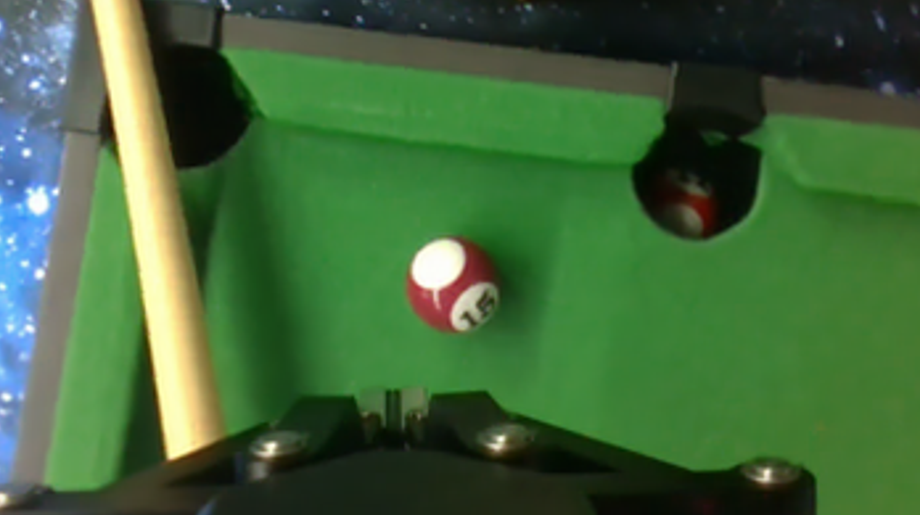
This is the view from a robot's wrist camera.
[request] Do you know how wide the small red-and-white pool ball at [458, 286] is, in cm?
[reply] 2 cm
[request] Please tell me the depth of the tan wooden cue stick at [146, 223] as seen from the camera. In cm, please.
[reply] 30 cm
